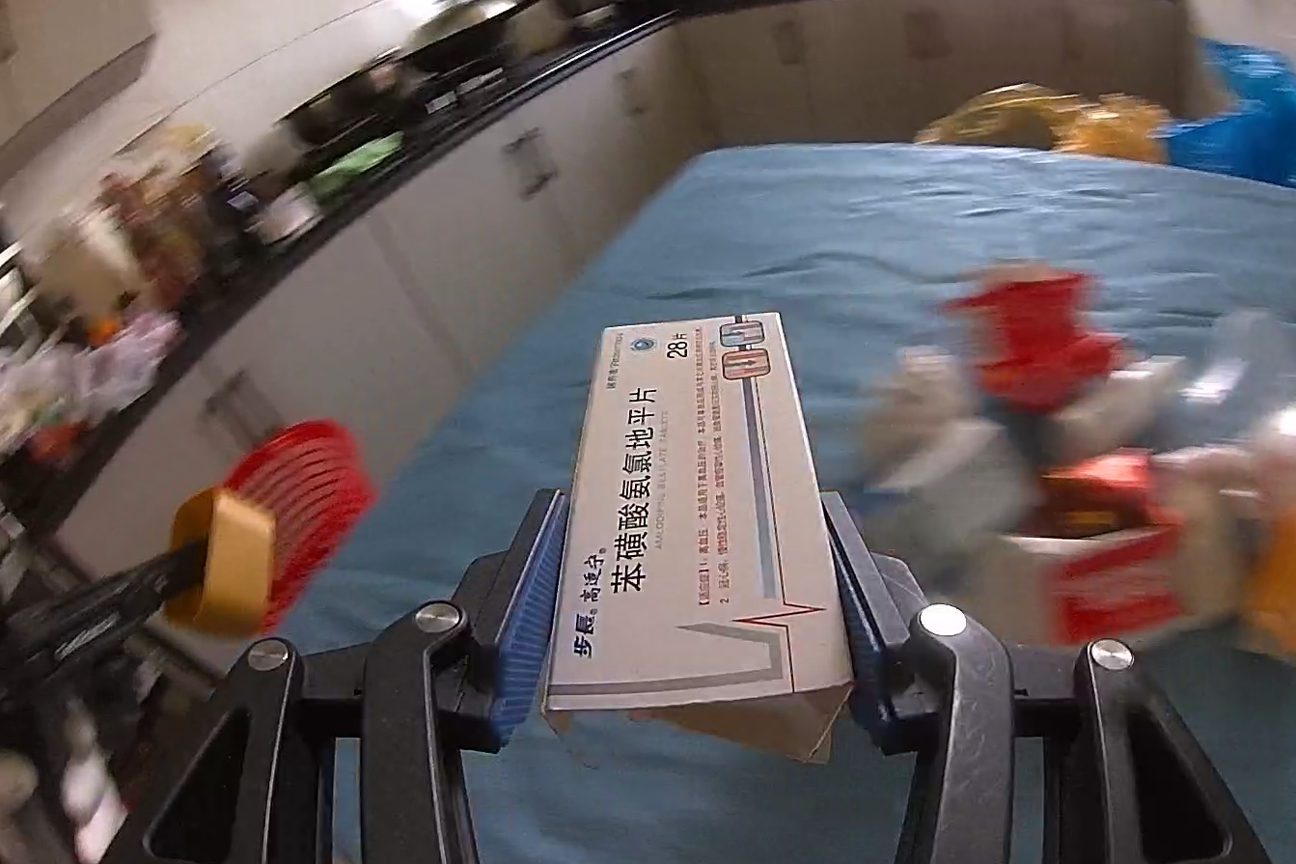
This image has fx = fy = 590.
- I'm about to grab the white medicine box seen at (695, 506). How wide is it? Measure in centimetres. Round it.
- The white medicine box seen at (695, 506): about 5 cm.
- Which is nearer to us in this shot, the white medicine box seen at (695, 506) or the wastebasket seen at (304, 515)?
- It's the white medicine box.
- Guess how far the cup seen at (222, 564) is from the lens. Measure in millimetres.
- It's roughly 180 mm from the lens.
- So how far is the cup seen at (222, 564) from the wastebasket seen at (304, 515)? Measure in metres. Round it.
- Straight line: 0.36 m.
